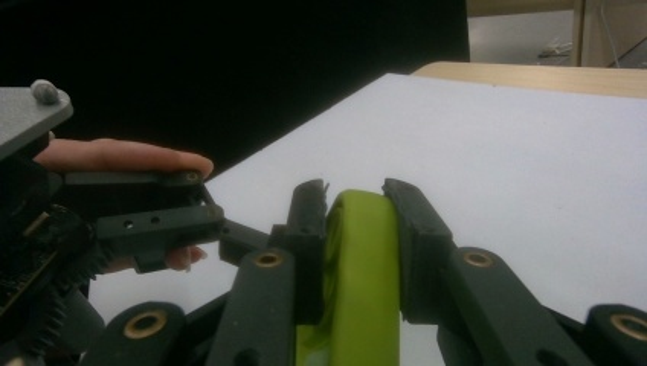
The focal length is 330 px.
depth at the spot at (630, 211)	206 mm
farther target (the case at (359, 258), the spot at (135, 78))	the spot at (135, 78)
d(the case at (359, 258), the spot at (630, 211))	224 mm
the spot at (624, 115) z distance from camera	278 mm
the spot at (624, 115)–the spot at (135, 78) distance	763 mm
